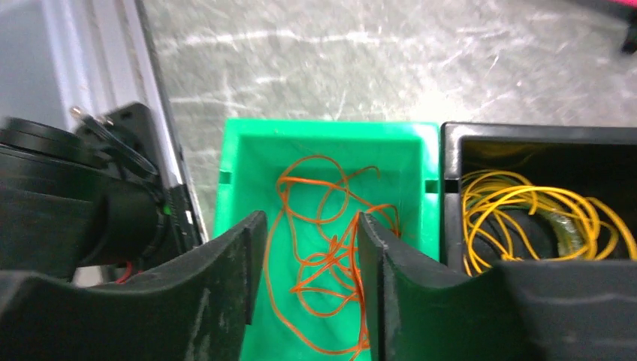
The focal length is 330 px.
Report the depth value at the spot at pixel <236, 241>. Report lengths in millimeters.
113 mm.
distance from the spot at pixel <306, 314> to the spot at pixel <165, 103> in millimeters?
215 mm.
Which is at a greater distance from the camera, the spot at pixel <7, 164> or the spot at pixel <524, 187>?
The spot at pixel <524, 187>.
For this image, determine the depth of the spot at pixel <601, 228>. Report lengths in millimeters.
196 mm.
